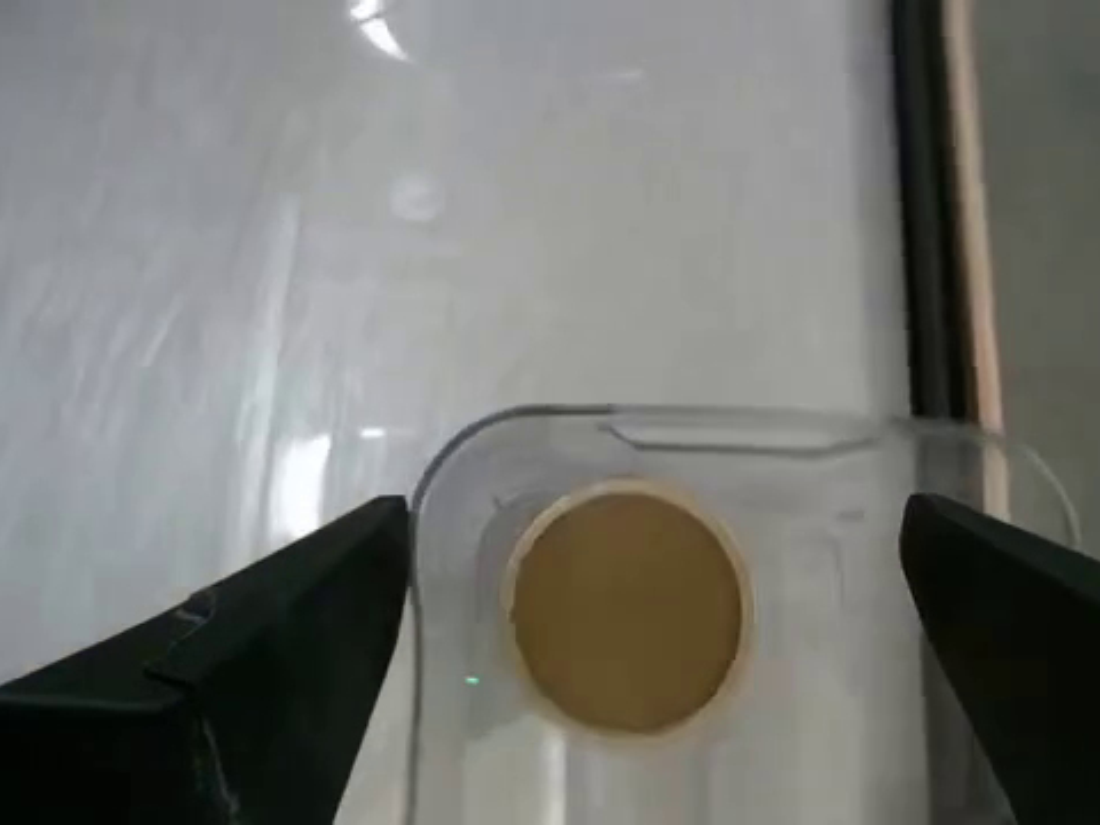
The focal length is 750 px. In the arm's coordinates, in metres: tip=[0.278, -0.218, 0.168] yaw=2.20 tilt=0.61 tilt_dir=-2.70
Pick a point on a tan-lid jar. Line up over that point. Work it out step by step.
Tan-lid jar: at (629, 606)
Going straight down, the gripper lands at: (611, 557)
Gap right in the image ≈ 0.004 m
Gap up in the image ≈ -0.010 m
Image right, in the arm's axes = (cos(yaw), sin(yaw)) = (cos(2.20), sin(2.20)) = (-0.589, 0.808)
Image up, in the arm's axes = (-sin(yaw), cos(yaw)) = (-0.808, -0.589)
Move = gap right · image right + gap up · image up = 0.004 · (-0.589, 0.808) + (-0.010) · (-0.808, -0.589) = (0.006, 0.009) m
New position = tip + move = (0.278, -0.218) + (0.006, 0.009) = (0.284, -0.209) m
Length of the move = √(0.006² + 0.009²) = 0.011 m
Already lined up (within 0.02 m)? 0.011 < 0.02, so yes
